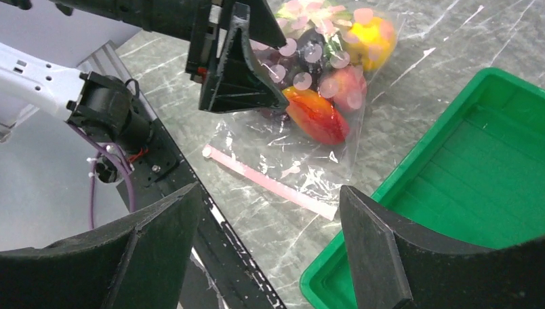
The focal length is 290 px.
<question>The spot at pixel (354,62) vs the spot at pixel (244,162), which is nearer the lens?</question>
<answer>The spot at pixel (354,62).</answer>
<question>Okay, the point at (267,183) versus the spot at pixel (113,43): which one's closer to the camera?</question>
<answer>The point at (267,183).</answer>
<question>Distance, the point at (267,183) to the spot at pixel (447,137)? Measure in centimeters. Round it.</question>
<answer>Approximately 27 centimeters.</answer>
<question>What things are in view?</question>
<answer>Robot arm, grippers, clear plastic bag with colourful items, green bin, grey speckled tabletop</answer>
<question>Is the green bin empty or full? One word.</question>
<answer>Empty</answer>
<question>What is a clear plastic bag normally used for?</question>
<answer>It is used to hold and store items while keeping them visible.</answer>
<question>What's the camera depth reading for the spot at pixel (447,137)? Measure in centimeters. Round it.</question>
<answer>Approximately 40 centimeters.</answer>
